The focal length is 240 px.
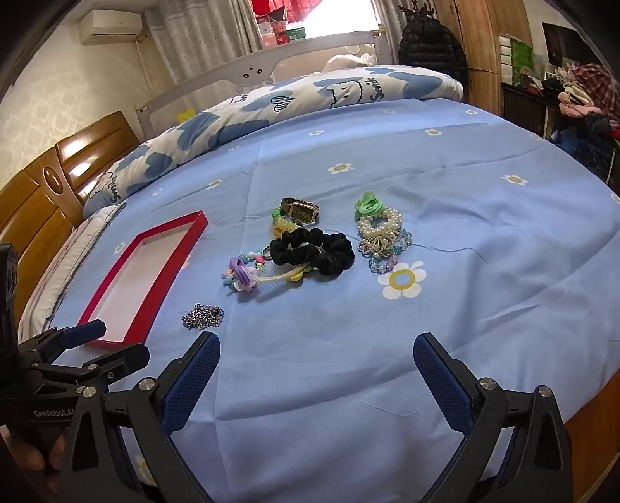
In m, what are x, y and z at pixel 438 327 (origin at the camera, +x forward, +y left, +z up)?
(0.167, -0.097, -0.049)

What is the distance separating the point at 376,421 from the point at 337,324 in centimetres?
9.0

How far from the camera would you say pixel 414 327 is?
0.17 m

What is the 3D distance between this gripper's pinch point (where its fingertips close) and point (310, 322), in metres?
0.08

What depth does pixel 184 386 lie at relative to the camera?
71 mm

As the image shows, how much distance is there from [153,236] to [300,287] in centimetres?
40.9

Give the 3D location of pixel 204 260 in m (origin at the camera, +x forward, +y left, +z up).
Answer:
(0.327, 0.164, 0.007)

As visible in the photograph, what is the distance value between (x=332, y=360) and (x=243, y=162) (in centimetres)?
60.7

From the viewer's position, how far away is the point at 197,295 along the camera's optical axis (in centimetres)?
27.5

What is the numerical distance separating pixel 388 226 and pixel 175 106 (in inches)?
73.62

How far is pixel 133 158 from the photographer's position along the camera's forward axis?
81.4 centimetres

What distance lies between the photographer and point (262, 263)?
28.4cm

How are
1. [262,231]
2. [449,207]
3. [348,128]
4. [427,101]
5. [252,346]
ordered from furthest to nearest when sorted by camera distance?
1. [427,101]
2. [348,128]
3. [262,231]
4. [449,207]
5. [252,346]

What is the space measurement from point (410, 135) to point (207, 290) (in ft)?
1.86

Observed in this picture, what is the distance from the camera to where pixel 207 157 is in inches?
31.32

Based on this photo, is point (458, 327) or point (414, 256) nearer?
point (458, 327)

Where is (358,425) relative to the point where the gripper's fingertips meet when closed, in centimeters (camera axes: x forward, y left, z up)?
(0.2, -2.8, -7.0)

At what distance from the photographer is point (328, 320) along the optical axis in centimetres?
20.4

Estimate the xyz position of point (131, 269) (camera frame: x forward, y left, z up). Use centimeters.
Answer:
(38.1, 37.5, -0.8)

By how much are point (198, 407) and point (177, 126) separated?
1159 millimetres

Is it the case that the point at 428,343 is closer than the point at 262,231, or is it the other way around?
the point at 428,343

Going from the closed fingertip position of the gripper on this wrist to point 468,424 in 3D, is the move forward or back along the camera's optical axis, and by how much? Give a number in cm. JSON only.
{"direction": "back", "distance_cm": 7.6}

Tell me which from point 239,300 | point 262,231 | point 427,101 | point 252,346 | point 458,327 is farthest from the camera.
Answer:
point 427,101

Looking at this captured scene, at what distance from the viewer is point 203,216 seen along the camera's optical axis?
40.0 cm

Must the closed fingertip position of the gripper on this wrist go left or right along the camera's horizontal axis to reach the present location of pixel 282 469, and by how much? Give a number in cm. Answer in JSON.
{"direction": "left", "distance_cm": 2.3}

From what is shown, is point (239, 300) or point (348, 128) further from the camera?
point (348, 128)

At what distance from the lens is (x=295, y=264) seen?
0.25 m
